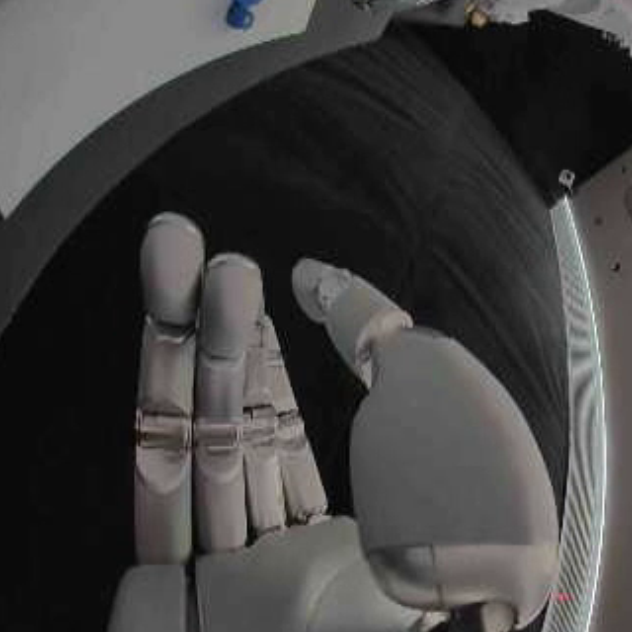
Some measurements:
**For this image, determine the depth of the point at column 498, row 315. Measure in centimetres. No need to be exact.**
110 centimetres.

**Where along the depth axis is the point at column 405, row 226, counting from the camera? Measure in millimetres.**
1008 millimetres.

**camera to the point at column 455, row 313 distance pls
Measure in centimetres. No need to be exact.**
97 centimetres.

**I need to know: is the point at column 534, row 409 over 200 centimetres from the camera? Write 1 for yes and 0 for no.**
0

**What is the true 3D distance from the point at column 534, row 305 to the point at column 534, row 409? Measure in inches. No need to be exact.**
23 inches.

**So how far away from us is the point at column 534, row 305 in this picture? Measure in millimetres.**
1322 millimetres.

